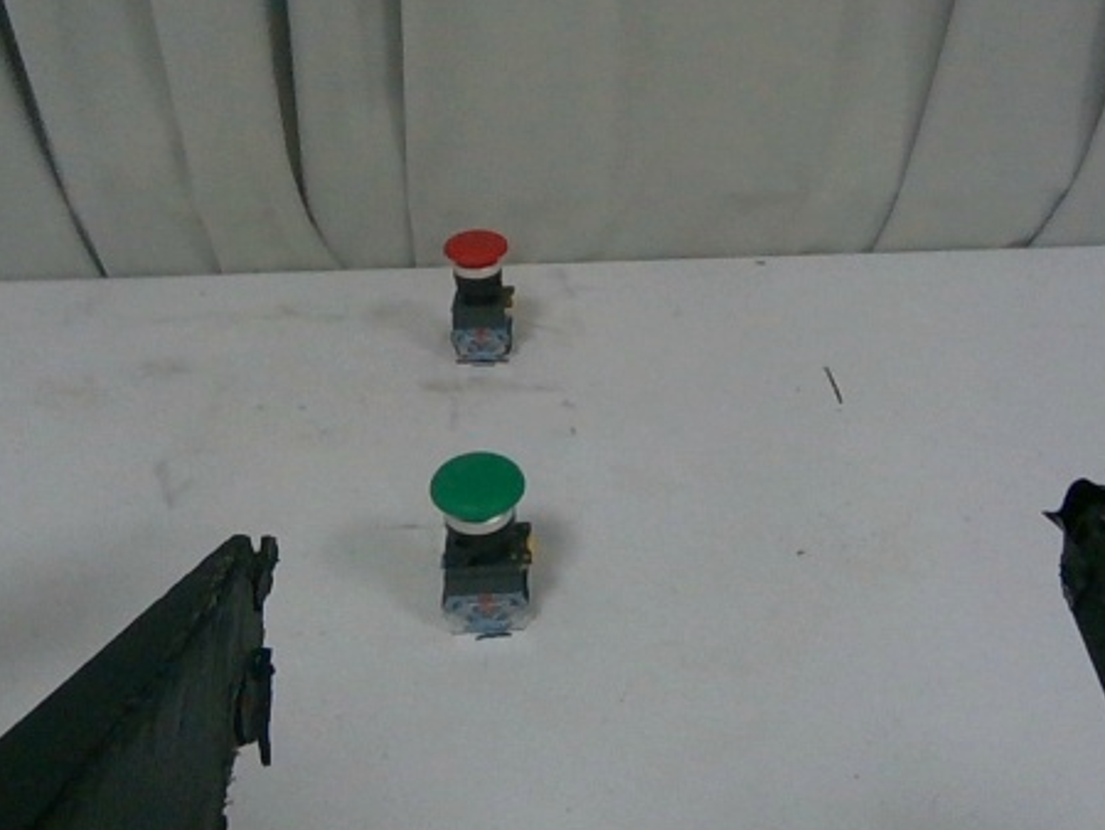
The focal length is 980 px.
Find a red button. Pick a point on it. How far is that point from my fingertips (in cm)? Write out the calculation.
Where the fingertips would meet: pixel (625, 540), depth ~ 10.0 cm
Red button: pixel (478, 247), depth ~ 57.6 cm
Ahead = object depth - fingertip depth = 57.6 - 10.0 = 47.6 cm
Right of the fingertips ~ -4.9 cm
Down from the fingertips ~ -6.5 cm
Total distance = sqrt(ahead**2 + right**2 + down**2) = sqrt(47.6**2 + (-4.9)**2 + (-6.5)**2) = 48.3 cm
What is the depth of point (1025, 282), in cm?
67.0
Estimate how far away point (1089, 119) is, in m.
0.637
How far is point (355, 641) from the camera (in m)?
0.421
